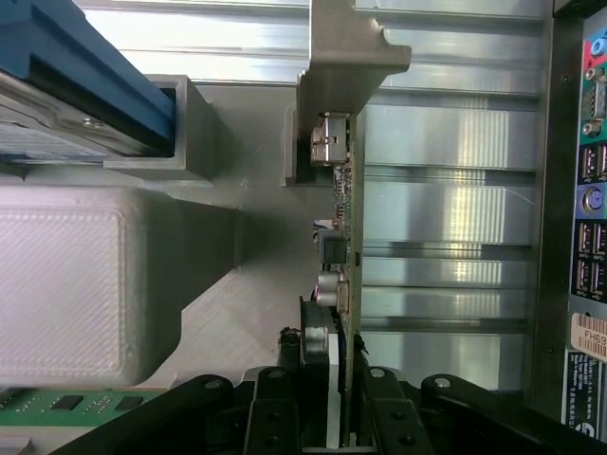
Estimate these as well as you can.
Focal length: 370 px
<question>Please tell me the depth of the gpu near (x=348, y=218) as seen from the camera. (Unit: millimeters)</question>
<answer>The gpu near (x=348, y=218) sits about 119mm away.</answer>
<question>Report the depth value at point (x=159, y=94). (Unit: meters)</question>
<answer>The camera is 0.137m from point (x=159, y=94).</answer>
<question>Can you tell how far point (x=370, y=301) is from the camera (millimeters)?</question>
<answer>197mm.</answer>
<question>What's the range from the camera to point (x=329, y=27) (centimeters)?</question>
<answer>It's about 6.6cm away.</answer>
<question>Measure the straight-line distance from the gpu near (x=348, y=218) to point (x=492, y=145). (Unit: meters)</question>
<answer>Estimated: 0.122m.</answer>
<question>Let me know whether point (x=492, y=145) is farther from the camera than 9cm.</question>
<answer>yes</answer>
